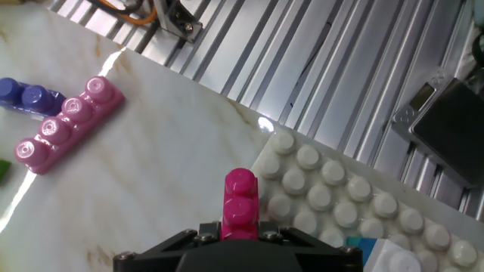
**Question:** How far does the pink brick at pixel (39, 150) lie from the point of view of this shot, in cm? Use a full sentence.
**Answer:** The range from the camera to the pink brick at pixel (39, 150) is 35.3cm.

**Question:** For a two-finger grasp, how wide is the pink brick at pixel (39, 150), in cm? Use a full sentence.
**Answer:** The real width of the pink brick at pixel (39, 150) is roughly 3.5cm.

